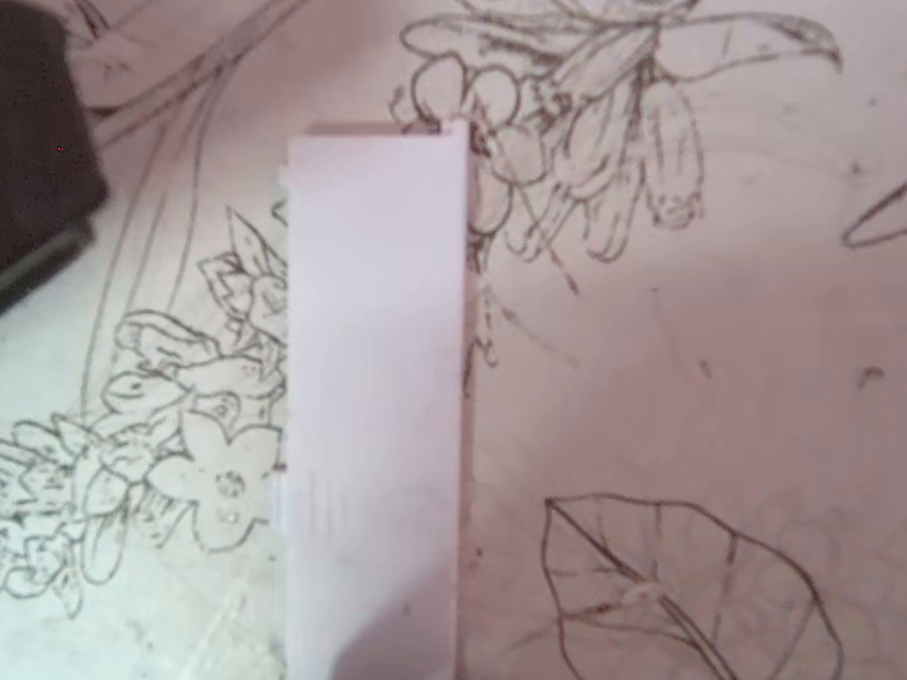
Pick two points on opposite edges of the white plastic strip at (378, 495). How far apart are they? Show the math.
True size ≈ 2.6 cm
Edges: (283, 495), (461, 495)
Size in the image = 461 - 283 = 178 px
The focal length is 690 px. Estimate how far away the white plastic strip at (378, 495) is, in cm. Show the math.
Depth = focal length × true size / size in the image = 690 × 2.6 / 178 = 10.1 cm
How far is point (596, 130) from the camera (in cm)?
9.0
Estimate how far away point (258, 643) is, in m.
0.10
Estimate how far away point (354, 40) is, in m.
0.09
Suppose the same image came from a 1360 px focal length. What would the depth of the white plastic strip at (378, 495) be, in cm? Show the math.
Depth = focal length × true size / size in the image = 1360 × 2.6 / 178 = 19.9 cm
